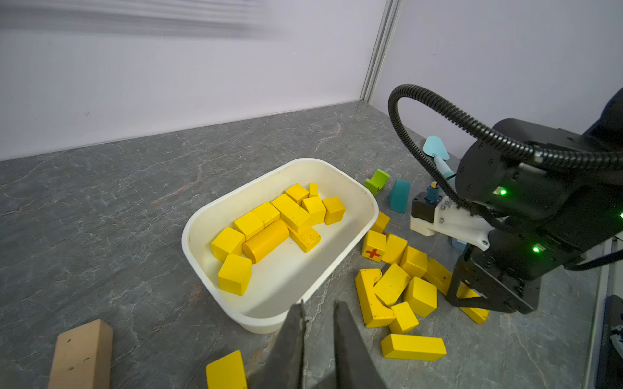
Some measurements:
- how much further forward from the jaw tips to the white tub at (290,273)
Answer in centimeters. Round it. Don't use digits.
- Fifteen centimetres.
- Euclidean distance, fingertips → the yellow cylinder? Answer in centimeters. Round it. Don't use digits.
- Twenty-one centimetres.
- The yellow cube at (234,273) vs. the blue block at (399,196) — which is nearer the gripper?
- The yellow cube.
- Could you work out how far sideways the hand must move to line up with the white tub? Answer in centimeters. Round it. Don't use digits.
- Left three centimetres.
